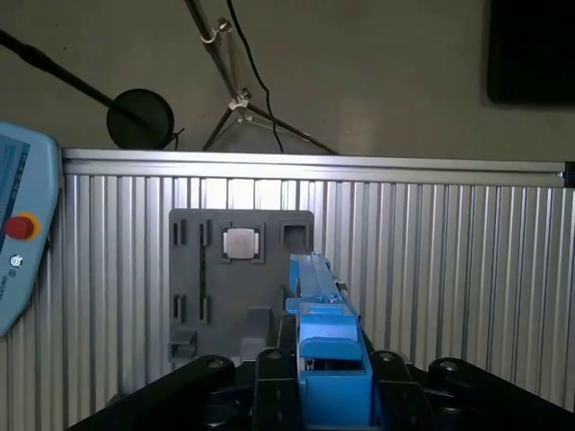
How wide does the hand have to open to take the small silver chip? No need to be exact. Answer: 5 centimeters
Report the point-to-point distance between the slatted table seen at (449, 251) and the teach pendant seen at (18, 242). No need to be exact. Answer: 60 centimeters
